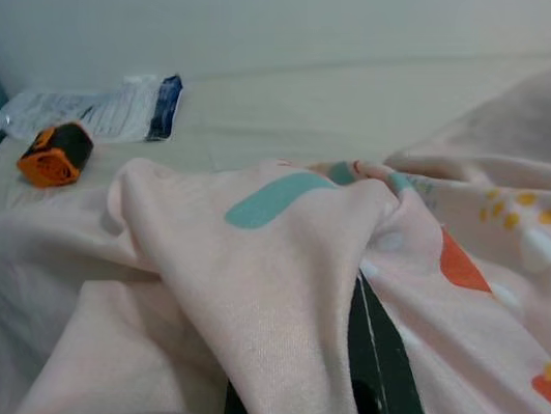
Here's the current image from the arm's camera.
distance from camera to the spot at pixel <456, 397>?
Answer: 3.5in
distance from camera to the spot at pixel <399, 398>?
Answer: 2.5in
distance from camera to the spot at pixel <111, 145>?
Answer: 27.8in
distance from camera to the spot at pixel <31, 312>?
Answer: 5.7in
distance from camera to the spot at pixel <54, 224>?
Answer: 5.4in
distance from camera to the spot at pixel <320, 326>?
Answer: 2.8in
